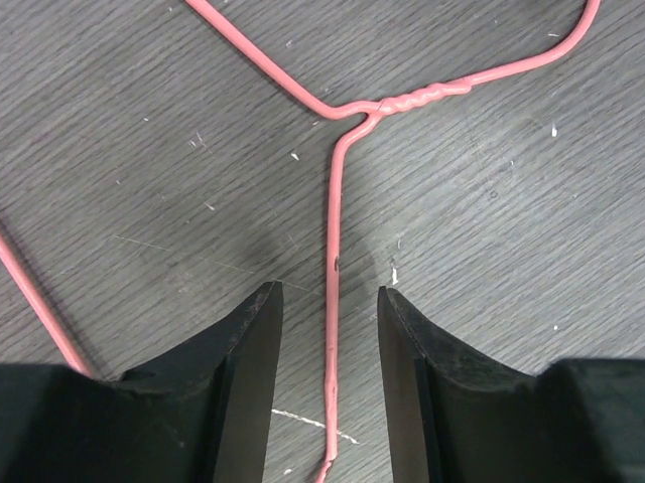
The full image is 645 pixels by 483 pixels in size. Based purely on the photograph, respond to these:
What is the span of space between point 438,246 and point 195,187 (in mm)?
91

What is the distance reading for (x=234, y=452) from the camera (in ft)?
0.258

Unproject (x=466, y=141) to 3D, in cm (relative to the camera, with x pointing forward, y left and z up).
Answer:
(15.6, -5.2, 3.6)

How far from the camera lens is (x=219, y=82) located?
0.479ft

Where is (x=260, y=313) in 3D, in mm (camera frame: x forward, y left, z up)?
(111, 16, -18)

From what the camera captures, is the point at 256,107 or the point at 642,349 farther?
the point at 642,349

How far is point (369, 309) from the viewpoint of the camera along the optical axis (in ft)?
0.549

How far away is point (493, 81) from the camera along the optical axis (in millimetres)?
152

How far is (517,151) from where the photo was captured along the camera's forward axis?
0.158 metres

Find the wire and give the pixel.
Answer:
(336, 253)

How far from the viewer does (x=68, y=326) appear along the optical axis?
6.30 inches

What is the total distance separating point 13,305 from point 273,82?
122 mm

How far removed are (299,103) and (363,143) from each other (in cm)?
2.6

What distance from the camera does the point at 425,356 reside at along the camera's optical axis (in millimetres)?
83

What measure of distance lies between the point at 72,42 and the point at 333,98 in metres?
0.086

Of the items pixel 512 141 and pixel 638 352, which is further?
pixel 638 352

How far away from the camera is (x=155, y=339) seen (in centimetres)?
16.4
